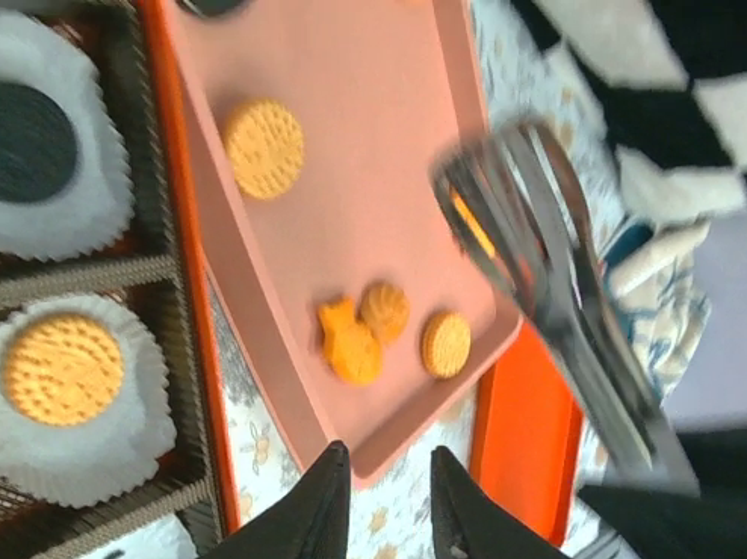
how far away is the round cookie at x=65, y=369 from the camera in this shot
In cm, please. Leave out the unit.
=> 27
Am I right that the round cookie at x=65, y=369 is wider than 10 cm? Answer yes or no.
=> No.
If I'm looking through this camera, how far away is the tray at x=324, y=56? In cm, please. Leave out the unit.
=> 36
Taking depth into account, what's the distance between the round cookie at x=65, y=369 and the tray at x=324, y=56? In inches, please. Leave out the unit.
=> 9
